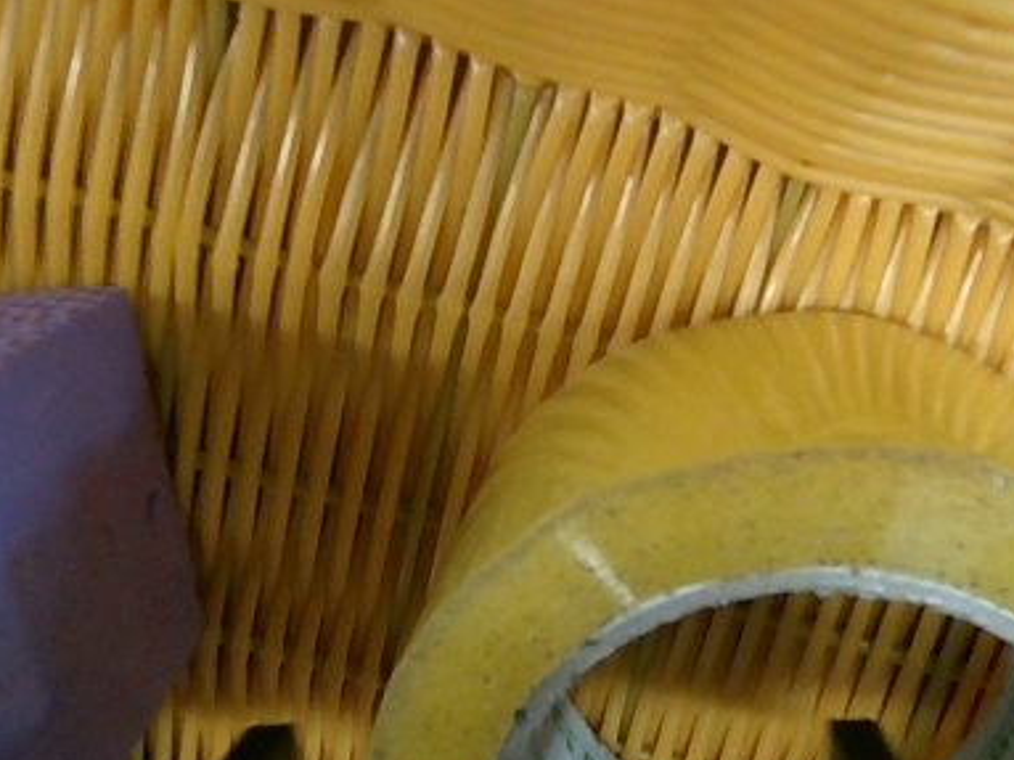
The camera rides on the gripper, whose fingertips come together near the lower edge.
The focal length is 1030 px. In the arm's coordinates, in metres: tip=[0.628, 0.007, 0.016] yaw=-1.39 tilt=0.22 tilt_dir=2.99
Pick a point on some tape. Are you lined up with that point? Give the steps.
Tape: pixel (800, 451)
Where the gripper would land: (566, 748)
Gap right in the picture ≈ 0.031 m
Gap up in the picture ≈ 0.065 m
Picture right, in the arm's axes = (cos(yaw), sin(yaw)) = (cos(-1.39), sin(-1.39)) = (0.180, -0.984)
Picture up, in the arm's axes = (-sin(yaw), cos(yaw)) = (0.984, 0.180)
Move = gap right × picture right + gap up × picture up = 0.031 × (0.180, -0.984) + 0.065 × (0.984, 0.180) = (0.070, -0.019) m
Goal = tip + move = (0.628, 0.007) + (0.070, -0.019) = (0.698, -0.012) m
Distance to move = √(0.070² + (-0.019)²) = 0.073 m
Lined up (within 0.02 m)? 0.073 ≥ 0.02, so no
